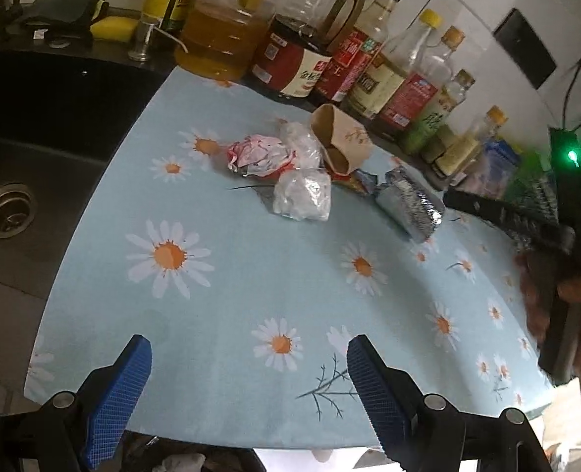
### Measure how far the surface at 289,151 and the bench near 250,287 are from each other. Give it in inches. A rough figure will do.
around 5 in

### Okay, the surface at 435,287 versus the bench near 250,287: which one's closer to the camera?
the bench near 250,287

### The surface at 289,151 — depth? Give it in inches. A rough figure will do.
around 11 in

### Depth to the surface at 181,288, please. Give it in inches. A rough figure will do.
around 8 in

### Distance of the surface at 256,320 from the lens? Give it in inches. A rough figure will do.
around 8 in

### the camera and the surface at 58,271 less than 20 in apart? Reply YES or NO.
YES

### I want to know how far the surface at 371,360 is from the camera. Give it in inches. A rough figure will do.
around 4 in

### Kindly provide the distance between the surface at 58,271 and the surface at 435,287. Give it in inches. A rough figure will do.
around 15 in

